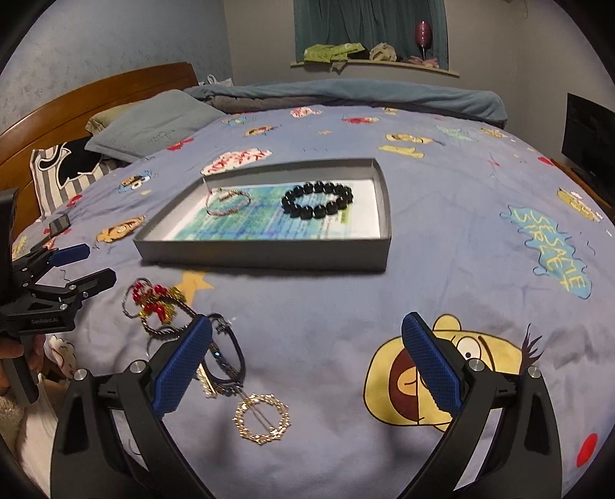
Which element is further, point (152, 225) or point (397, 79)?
point (397, 79)

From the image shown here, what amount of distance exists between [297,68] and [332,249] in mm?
2401

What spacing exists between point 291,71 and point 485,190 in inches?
90.88

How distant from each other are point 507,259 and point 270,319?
9.58 inches

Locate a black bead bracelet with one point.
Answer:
[318, 200]

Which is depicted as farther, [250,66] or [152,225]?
[250,66]

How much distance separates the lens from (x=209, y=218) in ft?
1.029

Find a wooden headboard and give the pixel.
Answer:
(96,91)

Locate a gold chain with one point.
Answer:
(155, 301)

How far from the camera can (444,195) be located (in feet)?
0.921

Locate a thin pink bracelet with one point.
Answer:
[227,202]

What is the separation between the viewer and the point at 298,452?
11.4cm

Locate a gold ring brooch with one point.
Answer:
(262, 418)

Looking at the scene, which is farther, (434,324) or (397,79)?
(397,79)

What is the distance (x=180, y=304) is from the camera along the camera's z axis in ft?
0.679

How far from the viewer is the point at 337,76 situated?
1.768m

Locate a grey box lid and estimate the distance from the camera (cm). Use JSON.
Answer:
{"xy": [265, 253], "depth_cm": 20.1}

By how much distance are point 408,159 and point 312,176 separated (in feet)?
0.653

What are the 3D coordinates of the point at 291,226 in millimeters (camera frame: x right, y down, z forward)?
(-15, -29, 266)

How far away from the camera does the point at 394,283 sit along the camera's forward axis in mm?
179

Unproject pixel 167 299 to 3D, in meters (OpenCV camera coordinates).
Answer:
(-0.141, 0.049, 0.211)

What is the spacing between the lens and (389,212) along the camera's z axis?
0.652 feet

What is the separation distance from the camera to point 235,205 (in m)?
0.331
